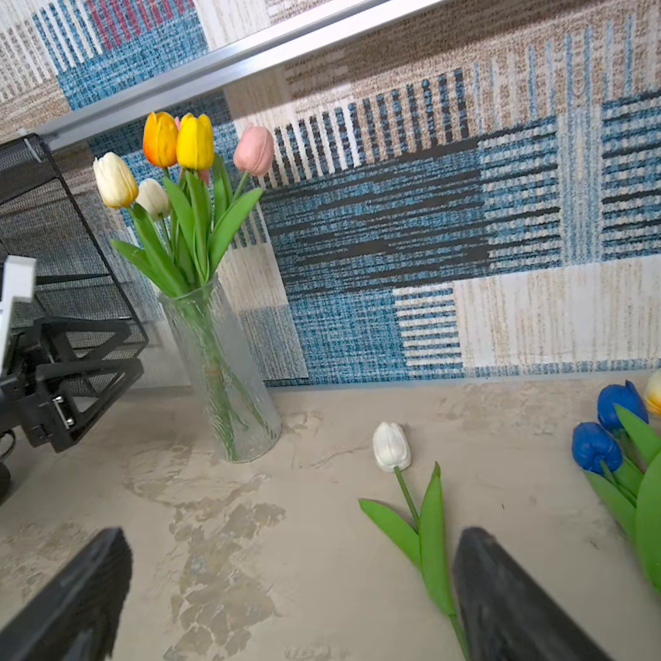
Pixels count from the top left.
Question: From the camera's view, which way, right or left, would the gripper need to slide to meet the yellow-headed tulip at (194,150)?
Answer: left

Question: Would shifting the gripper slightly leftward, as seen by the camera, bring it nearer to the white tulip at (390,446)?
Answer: no

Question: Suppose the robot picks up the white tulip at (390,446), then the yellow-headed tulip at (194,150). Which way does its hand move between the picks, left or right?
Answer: left

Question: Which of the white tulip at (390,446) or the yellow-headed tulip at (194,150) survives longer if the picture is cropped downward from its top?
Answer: the white tulip

